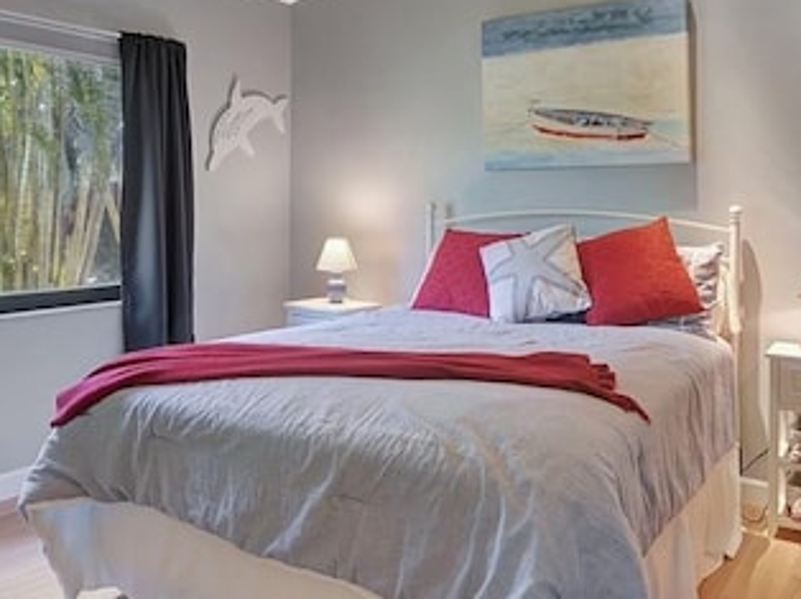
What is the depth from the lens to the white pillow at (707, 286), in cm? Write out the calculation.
Edge pixels: (715, 243), (695, 334)
Real size parallel to the image plane ~ 37.9 cm
Size in the image = sqrt((715 - 695)**2 + (334 - 243)**2) = 93 px
Focal length ~ 790 px
Distance = focal length * real size / size in the image = 790 * 37.9 / 93 = 321.9 cm
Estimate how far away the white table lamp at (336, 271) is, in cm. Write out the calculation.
Edge pixels: (347, 239), (329, 302)
Real size parallel to the image plane ~ 36.0 cm
Size in the image = sqrt((347 - 329)**2 + (302 - 239)**2) = 66 px
Distance = focal length * real size / size in the image = 790 * 36.0 / 66 = 430.9 cm
